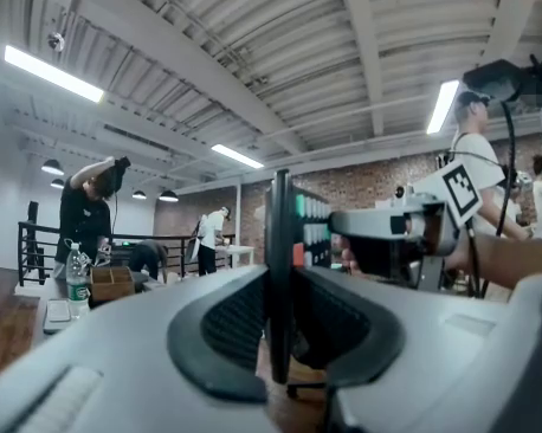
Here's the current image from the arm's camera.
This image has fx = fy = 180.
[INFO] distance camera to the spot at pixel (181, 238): 3.50 m
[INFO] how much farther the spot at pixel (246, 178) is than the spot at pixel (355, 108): 2.36 m
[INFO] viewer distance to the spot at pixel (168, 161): 4.50 m
